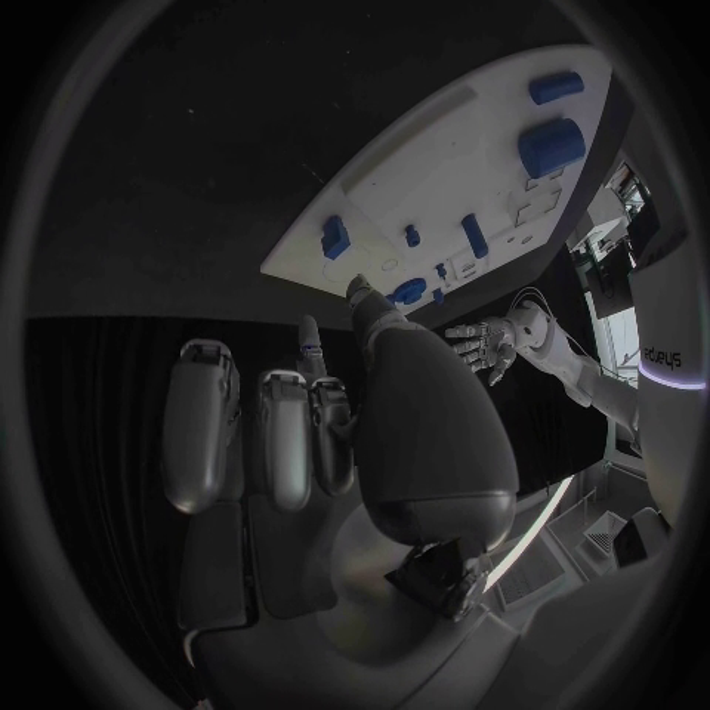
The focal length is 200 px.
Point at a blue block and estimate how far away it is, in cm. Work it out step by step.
Location: (333, 240)
Edge pixels: (325, 223), (340, 253)
Span in the image = √((340 - 325)² + (253 - 223)²) = 34 px
True span ≈ 2.8 cm
Depth = focal length × true span / span in the image = 200 × 2.8 / 34 = 16.5 cm
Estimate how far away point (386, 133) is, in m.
0.104
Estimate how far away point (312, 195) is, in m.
0.143
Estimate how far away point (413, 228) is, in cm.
17.2
